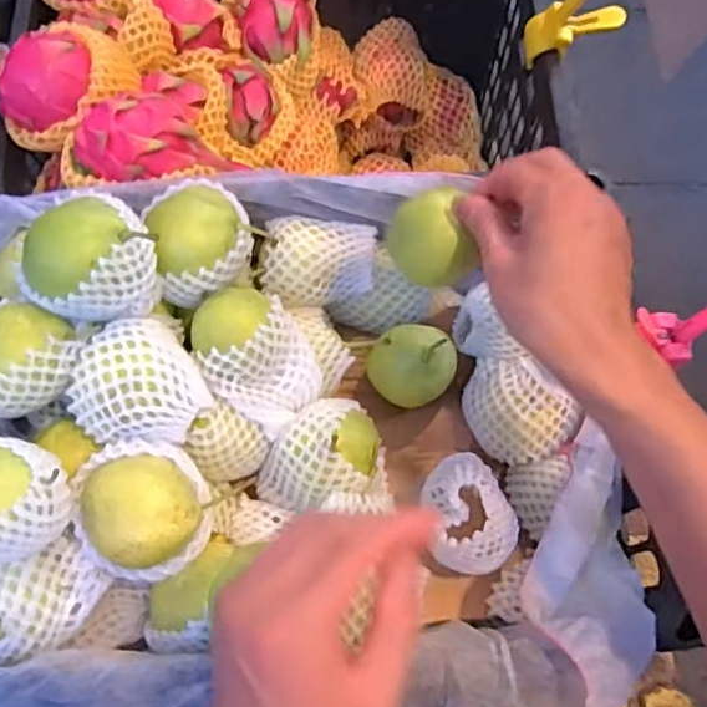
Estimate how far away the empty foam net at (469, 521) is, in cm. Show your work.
Edge pixels: (468, 451), (468, 576)
Real size ≈ 8.3 cm
Apparent size = 576 - 451 = 125 px
Focal length ≈ 700 px
Distance from the camera = focal length * real size / apparent size = 700 * 8.3 / 125 = 46.5 cm
